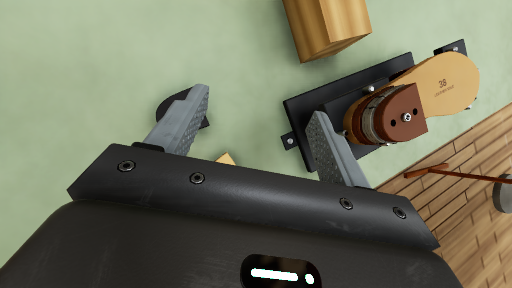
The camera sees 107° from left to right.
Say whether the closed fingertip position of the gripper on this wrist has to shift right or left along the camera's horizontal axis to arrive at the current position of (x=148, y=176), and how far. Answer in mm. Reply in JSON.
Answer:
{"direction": "left", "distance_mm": 35}

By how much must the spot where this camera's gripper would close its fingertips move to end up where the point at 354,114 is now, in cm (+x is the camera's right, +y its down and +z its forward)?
(10.4, -0.5, 5.9)

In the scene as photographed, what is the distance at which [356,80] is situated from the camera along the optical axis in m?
0.320

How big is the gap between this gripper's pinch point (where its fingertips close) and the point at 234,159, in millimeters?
137

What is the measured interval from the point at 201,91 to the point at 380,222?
4.68 inches

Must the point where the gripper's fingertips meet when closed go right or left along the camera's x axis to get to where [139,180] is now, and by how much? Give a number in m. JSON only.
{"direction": "left", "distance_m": 0.037}

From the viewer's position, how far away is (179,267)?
0.041m

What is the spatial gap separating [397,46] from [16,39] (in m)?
0.545

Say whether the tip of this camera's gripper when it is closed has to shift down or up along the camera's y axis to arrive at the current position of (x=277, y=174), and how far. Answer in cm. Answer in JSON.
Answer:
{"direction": "down", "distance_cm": 3.8}

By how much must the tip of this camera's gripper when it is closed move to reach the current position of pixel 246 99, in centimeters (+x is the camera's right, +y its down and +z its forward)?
(-1.7, -3.7, 12.6)

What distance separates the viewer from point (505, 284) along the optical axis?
6.671 feet

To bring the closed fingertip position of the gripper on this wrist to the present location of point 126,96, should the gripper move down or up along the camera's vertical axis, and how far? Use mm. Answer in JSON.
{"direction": "up", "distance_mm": 30}

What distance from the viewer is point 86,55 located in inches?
8.62

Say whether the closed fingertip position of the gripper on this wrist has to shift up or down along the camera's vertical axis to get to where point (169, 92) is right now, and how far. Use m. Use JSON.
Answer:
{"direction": "up", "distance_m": 0.039}

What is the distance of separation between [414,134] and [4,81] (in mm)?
425

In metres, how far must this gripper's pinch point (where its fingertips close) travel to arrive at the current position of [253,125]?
0.131

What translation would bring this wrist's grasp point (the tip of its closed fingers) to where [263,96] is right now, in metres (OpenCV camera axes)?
(0.007, -0.043, 0.134)

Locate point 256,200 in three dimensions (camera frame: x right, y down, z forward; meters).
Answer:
(0.000, 0.017, 0.059)

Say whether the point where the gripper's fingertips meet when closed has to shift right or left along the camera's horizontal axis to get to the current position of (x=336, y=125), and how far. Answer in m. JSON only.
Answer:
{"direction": "right", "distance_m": 0.089}

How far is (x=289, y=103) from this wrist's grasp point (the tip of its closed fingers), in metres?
0.145
